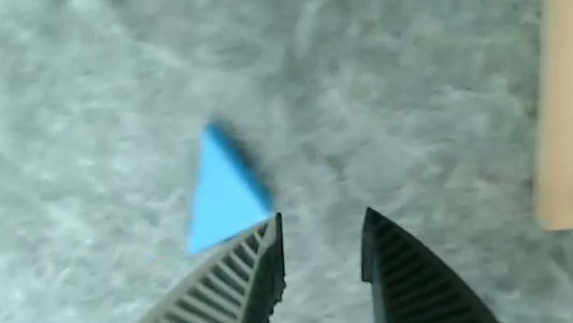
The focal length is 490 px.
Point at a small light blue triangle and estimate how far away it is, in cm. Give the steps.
Position in the image: (223, 193)
Edge pixels: (195, 186), (272, 196)
Size in the image = sqrt((272 - 195)^2 + (196 - 186)^2) = 78 px
Actual size ≈ 2.5 cm
Distance = focal length * actual size / size in the image = 490 * 2.5 / 78 = 15.7 cm
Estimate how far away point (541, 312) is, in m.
0.19
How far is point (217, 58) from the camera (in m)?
0.14
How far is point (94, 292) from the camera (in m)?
0.18
